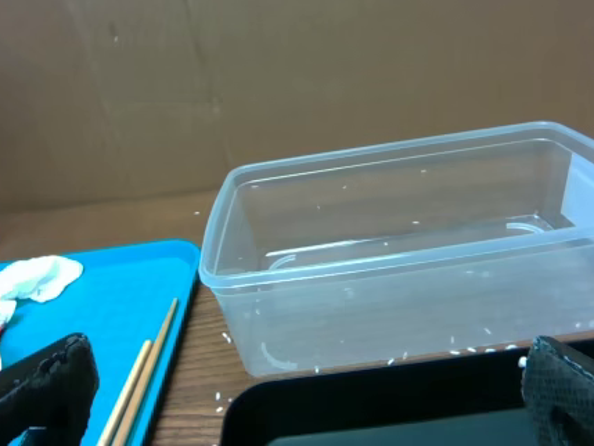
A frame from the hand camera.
Input: Fingertips to the wooden chopstick at x=150, y=364: how far (centimetres)? Tell me briefly.
Output: Looks like 29.3 cm.
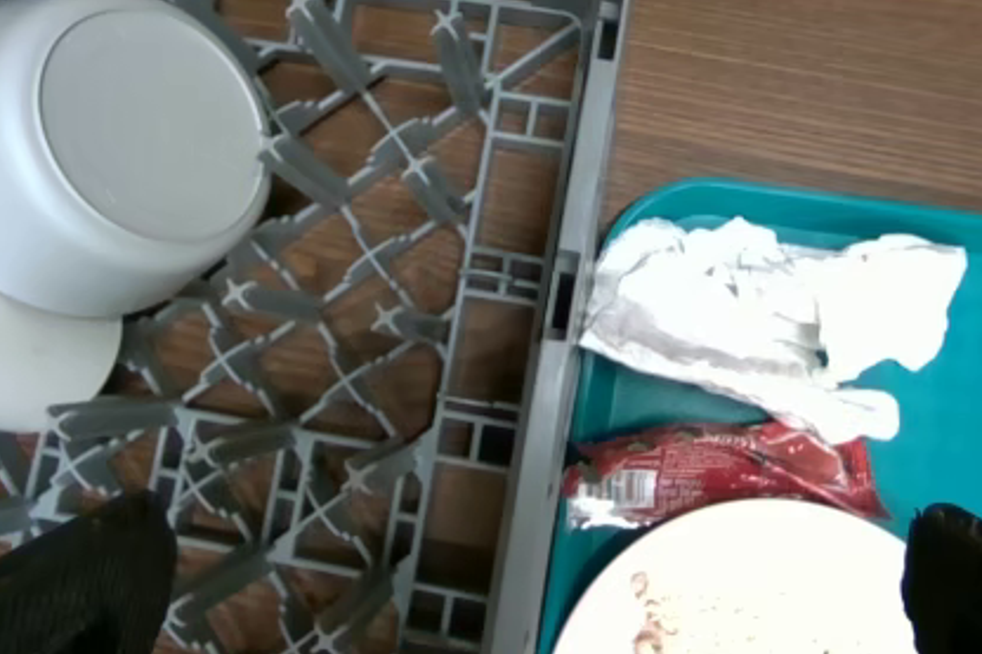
Input: Fingertips to the red wrapper at x=659, y=473: how far (centimetres)? Tell me briefly.
Output: Looks like 23.4 cm.
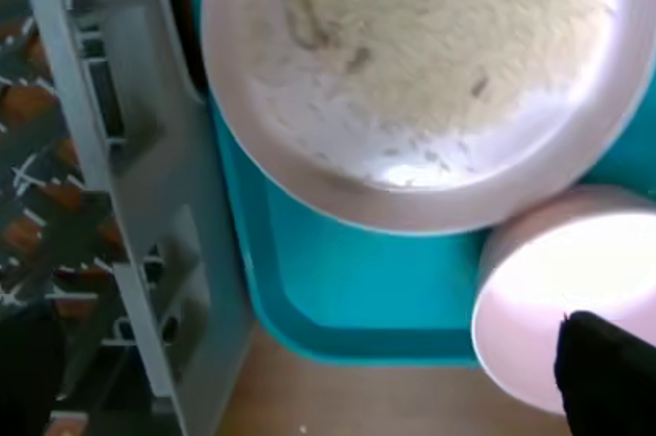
Input: Fingertips to the small bowl at x=605, y=255: how far (centimetres)? Tell me briefly.
Output: Looks like 22.2 cm.
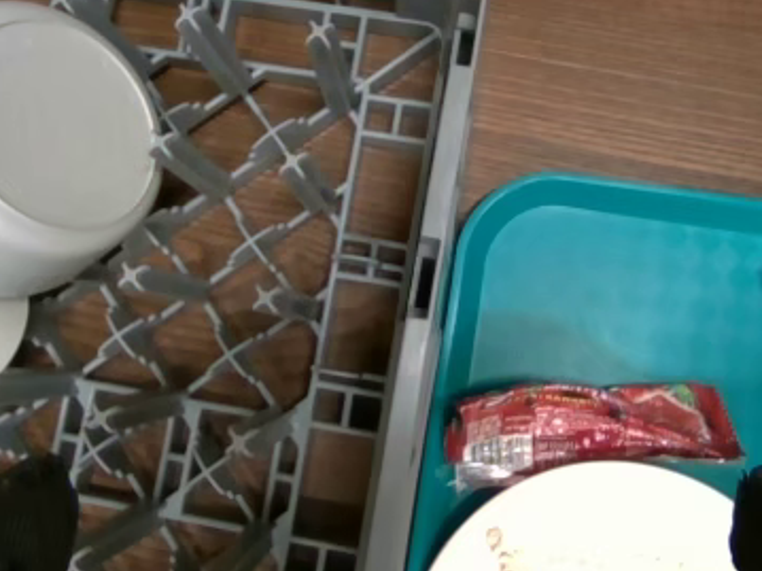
Input: Fingertips to the red wrapper at x=525, y=429: how far (centimetres)? Tell me briefly.
Output: Looks like 23.2 cm.
